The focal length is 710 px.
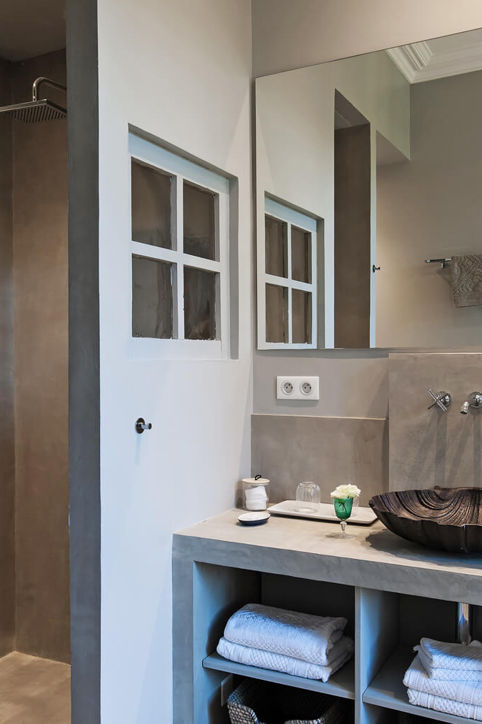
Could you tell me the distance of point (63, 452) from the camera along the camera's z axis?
9.37 ft

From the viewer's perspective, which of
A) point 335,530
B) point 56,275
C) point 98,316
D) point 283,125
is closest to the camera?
point 98,316

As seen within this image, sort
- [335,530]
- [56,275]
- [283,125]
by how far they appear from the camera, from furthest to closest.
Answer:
[56,275], [283,125], [335,530]

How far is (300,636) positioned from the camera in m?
1.90

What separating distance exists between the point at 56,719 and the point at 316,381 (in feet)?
4.78

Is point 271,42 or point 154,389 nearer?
point 154,389

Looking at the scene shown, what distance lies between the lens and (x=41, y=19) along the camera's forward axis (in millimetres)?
2609

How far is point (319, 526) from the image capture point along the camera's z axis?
2114 millimetres

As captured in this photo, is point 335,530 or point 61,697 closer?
point 335,530

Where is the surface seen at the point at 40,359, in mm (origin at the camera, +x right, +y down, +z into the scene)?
(-824, -11, 2908)

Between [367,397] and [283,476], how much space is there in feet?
1.31

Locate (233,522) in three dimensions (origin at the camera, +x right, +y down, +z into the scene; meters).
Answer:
(-0.02, 0.48, 2.14)

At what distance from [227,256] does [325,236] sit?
33 cm

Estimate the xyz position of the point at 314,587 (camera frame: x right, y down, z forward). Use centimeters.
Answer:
(24, 74, 233)

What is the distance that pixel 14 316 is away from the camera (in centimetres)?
298

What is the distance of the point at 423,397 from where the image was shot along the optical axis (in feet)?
6.98

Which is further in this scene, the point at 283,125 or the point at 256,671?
the point at 283,125

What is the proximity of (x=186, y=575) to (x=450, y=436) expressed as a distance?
0.86 metres

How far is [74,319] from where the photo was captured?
1748mm

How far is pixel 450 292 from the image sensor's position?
7.04ft

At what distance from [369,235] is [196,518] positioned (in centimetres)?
103

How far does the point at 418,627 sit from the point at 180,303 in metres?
1.21

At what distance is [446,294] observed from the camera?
2150 millimetres
